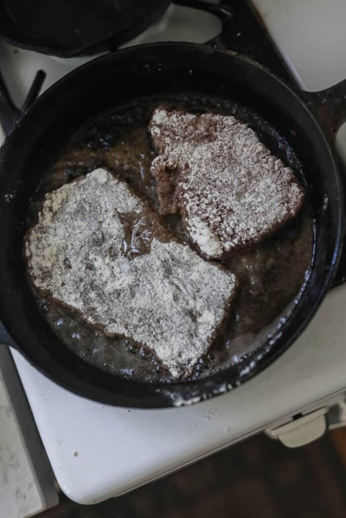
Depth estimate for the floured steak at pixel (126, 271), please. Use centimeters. 51.6 cm.
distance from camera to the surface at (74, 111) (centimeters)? 54.6 cm.
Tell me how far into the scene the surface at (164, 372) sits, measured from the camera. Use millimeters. 506 mm.
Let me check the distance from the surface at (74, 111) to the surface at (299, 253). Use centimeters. 20.6 cm.
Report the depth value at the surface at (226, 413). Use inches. 19.9 in.
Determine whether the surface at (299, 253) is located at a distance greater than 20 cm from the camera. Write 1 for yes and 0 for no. 1
